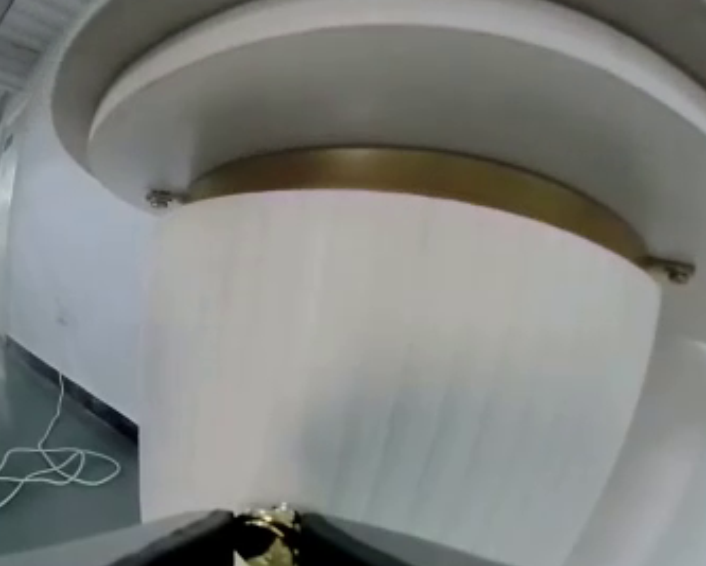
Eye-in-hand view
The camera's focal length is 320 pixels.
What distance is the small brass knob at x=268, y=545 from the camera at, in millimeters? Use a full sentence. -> From where the picture was taken, the small brass knob at x=268, y=545 is about 80 mm away.
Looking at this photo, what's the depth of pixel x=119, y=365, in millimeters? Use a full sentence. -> The distance from the camera to pixel x=119, y=365 is 945 mm.
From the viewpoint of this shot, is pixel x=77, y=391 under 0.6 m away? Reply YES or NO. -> NO
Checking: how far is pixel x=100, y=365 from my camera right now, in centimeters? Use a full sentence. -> The camera sees pixel x=100, y=365 at a depth of 99.2 cm.
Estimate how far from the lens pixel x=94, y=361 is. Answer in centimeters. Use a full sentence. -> In this image, the depth of pixel x=94, y=361 is roughly 101.2 cm.
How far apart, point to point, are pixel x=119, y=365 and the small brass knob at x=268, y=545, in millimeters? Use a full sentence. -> The real-world distance between pixel x=119, y=365 and the small brass knob at x=268, y=545 is approximately 1213 mm.
